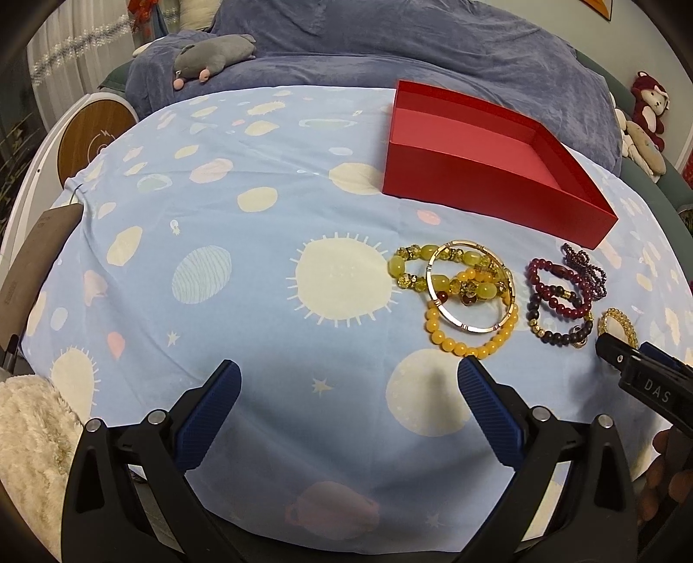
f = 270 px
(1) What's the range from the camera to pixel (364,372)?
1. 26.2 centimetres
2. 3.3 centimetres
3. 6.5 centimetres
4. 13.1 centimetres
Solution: 4
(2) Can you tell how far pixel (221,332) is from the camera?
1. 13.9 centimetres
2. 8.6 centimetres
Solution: 1
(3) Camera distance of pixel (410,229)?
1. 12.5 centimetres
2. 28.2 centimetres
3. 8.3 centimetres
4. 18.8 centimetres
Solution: 4
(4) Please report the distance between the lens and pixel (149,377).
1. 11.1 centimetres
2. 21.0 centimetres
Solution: 1
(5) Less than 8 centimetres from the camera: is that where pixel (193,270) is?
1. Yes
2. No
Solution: 2
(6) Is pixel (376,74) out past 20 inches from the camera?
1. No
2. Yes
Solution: 2
